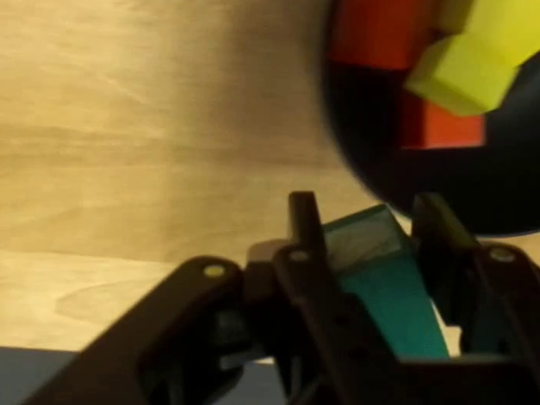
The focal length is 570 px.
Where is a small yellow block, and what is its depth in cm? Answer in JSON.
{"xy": [460, 76], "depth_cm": 21.2}
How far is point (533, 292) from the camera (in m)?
0.109
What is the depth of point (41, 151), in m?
0.297
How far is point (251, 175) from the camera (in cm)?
31.0
